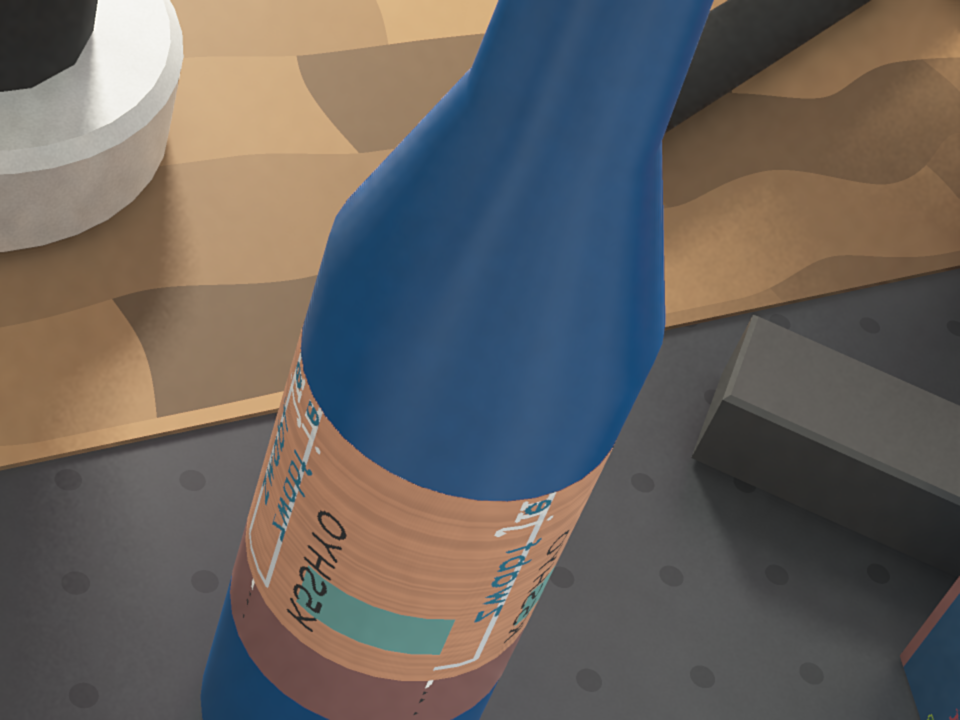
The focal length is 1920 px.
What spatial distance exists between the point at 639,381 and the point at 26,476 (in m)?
0.18

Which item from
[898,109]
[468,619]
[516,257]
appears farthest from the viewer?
[898,109]

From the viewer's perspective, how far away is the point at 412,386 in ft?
1.01

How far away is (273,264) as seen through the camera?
511 millimetres

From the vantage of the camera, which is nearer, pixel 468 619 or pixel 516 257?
pixel 516 257

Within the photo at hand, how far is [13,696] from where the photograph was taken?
1.336ft

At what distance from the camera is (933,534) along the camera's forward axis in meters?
0.49

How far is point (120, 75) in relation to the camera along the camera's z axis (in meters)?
0.49

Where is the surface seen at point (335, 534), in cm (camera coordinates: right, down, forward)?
(-2.6, 3.1, 34.1)

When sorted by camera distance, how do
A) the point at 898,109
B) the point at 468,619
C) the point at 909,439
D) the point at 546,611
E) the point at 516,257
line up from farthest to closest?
the point at 898,109, the point at 909,439, the point at 546,611, the point at 468,619, the point at 516,257

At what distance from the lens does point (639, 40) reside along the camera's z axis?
10.75 inches

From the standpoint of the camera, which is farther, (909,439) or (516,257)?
(909,439)

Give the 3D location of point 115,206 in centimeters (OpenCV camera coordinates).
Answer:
(-9.5, -4.0, 50.0)

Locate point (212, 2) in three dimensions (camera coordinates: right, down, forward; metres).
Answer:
(-0.080, -0.108, 0.578)

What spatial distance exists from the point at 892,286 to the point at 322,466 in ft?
0.94

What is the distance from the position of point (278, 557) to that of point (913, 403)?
21.0 cm

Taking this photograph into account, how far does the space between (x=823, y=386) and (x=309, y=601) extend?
18.9 centimetres

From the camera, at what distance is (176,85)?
1.648 feet

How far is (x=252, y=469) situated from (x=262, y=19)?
172 mm

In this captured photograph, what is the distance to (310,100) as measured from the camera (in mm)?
559

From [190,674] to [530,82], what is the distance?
19.2 centimetres

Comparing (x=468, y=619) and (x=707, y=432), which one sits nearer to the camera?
(x=468, y=619)

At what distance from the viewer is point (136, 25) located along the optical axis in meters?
0.51
